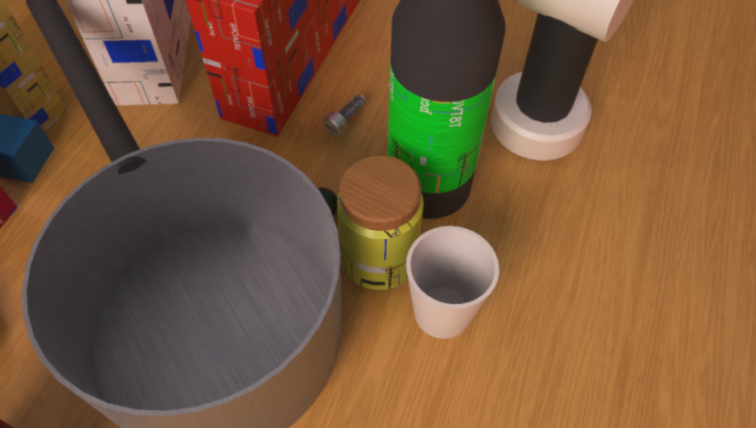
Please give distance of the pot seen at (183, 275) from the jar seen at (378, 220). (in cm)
18.9
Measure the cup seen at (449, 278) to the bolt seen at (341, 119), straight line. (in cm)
18.6
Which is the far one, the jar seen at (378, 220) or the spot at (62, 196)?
spot at (62, 196)
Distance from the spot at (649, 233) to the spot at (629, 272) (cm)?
4.5
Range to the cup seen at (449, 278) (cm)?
53.4
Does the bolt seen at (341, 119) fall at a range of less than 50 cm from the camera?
no
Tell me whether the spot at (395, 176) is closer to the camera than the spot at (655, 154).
yes
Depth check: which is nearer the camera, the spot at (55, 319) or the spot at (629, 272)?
spot at (55, 319)
